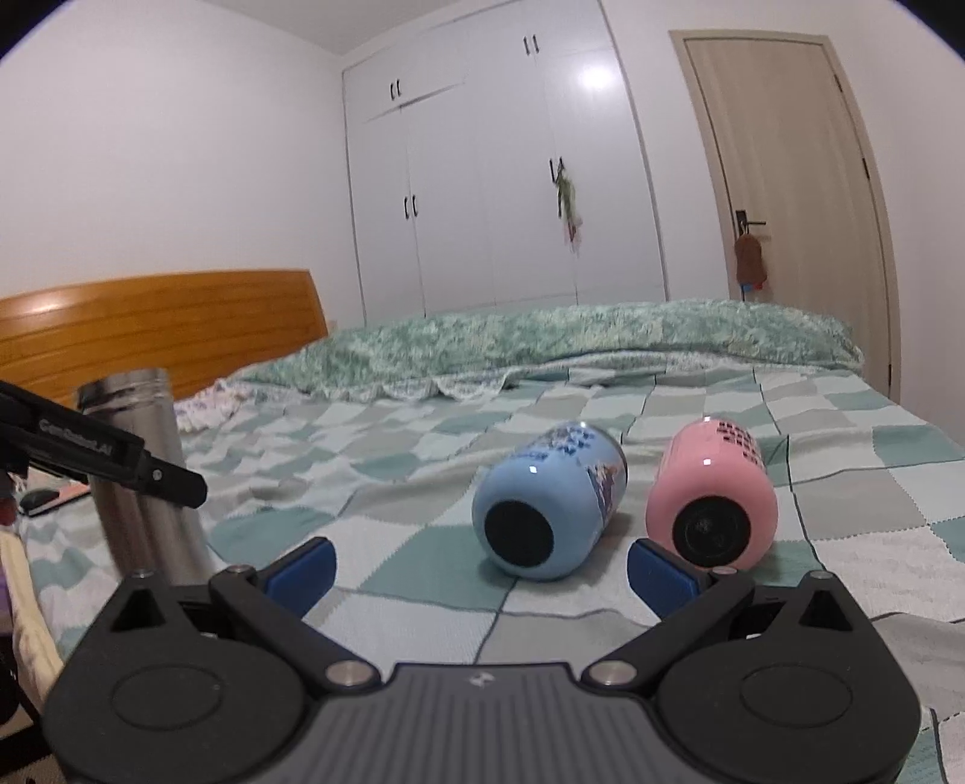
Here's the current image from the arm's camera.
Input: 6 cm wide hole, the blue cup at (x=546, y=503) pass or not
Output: no
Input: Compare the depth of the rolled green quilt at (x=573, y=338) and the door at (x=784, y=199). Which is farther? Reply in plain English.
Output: Comparing how far the rolled green quilt at (x=573, y=338) and the door at (x=784, y=199) are from the camera, the farther is the door.
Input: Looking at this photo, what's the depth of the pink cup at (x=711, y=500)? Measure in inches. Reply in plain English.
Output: The estimated depth of the pink cup at (x=711, y=500) from the camera is 8.7 in.
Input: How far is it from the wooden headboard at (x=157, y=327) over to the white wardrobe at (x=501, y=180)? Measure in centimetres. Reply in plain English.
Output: Going straight from the wooden headboard at (x=157, y=327) to the white wardrobe at (x=501, y=180) covers 177.2 cm.
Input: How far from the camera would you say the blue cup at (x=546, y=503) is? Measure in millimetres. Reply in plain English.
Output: The blue cup at (x=546, y=503) sits 255 mm from the camera.
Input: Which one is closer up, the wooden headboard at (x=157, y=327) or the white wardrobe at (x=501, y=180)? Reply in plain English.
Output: Of the wooden headboard at (x=157, y=327) and the white wardrobe at (x=501, y=180), the shallower in depth is the wooden headboard.
